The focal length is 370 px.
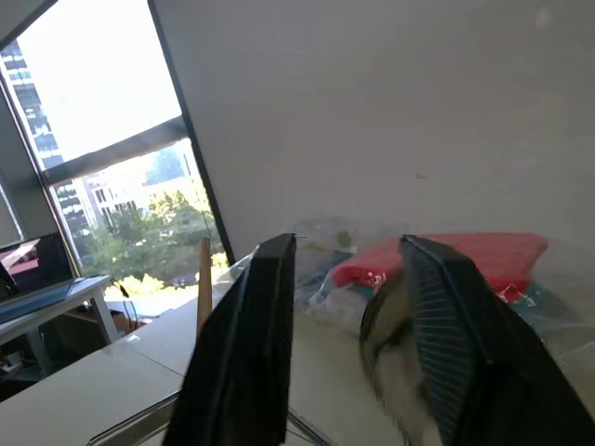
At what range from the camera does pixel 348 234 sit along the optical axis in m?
0.725

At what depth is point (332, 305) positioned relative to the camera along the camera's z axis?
46.3 centimetres

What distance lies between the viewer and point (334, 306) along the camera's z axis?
460 millimetres

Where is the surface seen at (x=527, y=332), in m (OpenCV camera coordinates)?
(0.042, 0.019, 0.065)

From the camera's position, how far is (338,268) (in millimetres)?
493

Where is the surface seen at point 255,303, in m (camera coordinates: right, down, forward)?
(-0.007, 0.015, 0.069)

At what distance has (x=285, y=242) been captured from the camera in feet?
0.304

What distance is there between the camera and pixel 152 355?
2.125 feet

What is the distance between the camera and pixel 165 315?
785 mm

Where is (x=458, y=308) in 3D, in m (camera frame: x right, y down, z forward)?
(0.031, 0.016, 0.068)

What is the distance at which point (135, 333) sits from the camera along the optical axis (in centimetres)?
75.6

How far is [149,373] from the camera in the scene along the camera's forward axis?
0.592m
